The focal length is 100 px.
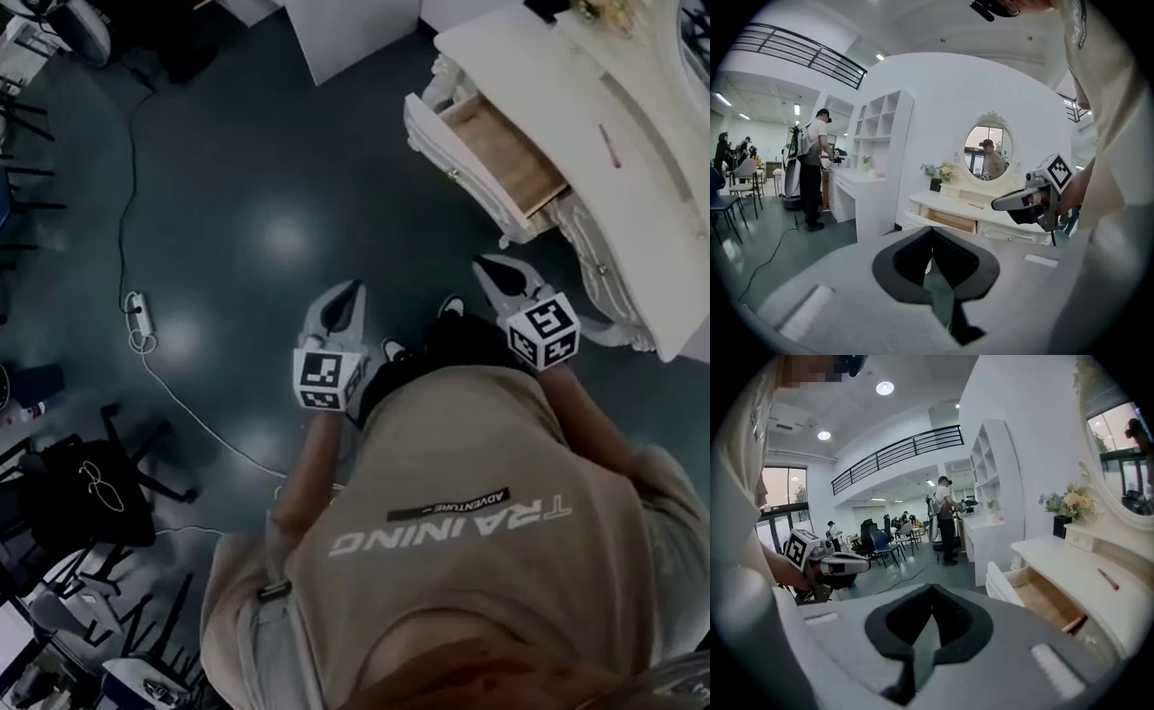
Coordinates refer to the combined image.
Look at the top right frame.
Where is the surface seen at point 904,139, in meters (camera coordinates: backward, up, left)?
(-1.344, 0.490, 0.382)

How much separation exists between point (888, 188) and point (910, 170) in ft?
1.224

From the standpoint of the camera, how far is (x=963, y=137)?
3.385ft

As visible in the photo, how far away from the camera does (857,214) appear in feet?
3.029

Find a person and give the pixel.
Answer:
(815, 167)

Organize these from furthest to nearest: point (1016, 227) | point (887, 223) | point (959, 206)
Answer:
point (887, 223), point (959, 206), point (1016, 227)

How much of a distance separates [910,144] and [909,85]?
3.477 ft

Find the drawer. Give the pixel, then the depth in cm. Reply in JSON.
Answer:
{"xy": [953, 221], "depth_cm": 72.0}

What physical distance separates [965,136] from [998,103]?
0.521 metres

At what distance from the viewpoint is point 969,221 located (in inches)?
26.02

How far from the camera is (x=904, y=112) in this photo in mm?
1245

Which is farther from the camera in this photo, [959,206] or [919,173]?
[919,173]

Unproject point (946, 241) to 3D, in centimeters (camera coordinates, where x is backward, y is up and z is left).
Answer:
(-8.0, -5.6, -1.2)

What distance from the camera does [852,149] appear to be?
1598 mm

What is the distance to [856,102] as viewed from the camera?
2218 millimetres

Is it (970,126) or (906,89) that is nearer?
(970,126)

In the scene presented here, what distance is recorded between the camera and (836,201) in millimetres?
1201

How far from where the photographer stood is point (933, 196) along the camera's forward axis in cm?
87.6

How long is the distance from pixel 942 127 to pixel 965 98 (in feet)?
1.453
